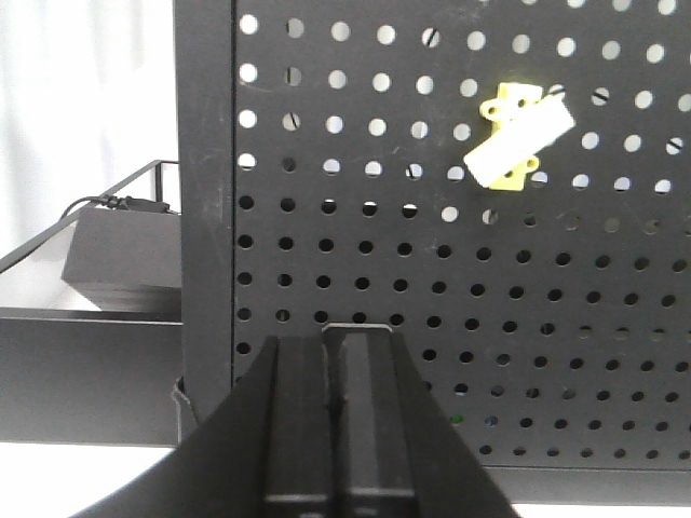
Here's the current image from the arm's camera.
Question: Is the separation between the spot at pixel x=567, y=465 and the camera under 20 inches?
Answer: yes

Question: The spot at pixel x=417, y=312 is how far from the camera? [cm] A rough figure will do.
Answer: 22 centimeters

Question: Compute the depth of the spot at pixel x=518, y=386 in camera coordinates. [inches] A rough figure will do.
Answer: 9 inches

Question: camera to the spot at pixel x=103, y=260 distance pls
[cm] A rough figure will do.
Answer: 26 centimeters

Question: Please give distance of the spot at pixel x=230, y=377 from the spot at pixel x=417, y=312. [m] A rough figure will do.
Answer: 0.08 meters

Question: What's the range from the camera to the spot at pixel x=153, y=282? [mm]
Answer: 256 millimeters

